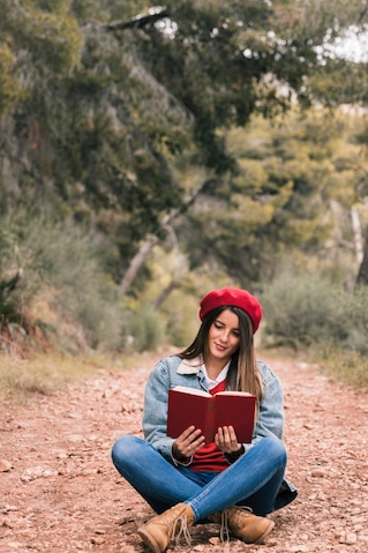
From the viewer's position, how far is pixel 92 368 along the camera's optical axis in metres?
11.2

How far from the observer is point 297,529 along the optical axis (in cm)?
432

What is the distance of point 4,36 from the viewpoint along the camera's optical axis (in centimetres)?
1025

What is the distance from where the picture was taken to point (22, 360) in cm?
943

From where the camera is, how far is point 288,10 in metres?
12.7

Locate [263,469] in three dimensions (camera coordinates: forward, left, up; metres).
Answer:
(4.01, -0.37, -0.90)

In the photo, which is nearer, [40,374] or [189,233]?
[40,374]

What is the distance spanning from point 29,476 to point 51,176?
29.8 ft

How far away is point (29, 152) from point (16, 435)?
315 inches

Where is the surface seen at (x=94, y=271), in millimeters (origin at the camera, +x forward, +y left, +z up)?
(15721, 1621, 82)

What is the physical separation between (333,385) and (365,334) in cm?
189

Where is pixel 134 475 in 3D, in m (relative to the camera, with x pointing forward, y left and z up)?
(4.09, 0.23, -0.94)

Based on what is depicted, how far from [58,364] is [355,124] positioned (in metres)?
6.99

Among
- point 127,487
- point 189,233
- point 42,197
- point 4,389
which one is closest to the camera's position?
point 127,487

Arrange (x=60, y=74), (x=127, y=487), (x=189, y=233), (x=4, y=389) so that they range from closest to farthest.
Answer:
(x=127, y=487), (x=4, y=389), (x=60, y=74), (x=189, y=233)

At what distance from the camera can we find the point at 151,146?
14.1 metres

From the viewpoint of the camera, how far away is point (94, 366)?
1165 cm

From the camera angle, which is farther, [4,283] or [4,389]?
[4,283]

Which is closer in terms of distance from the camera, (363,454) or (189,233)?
(363,454)

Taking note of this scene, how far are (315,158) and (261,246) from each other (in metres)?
3.14

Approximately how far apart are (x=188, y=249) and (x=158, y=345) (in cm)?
795

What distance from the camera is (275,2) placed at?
13220 mm

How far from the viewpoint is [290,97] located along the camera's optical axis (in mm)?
14154
